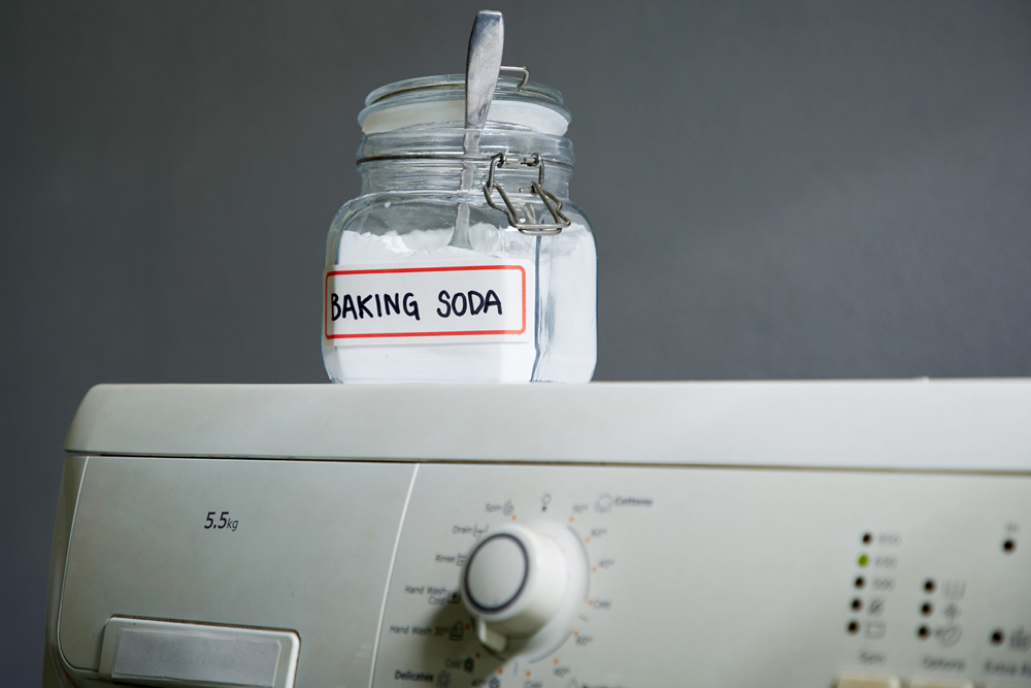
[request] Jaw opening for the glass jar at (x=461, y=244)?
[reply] 11.5 cm
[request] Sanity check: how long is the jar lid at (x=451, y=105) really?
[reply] 8.9 cm
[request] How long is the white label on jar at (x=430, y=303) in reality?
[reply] 8.7 cm
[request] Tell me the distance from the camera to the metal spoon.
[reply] 58.9 cm
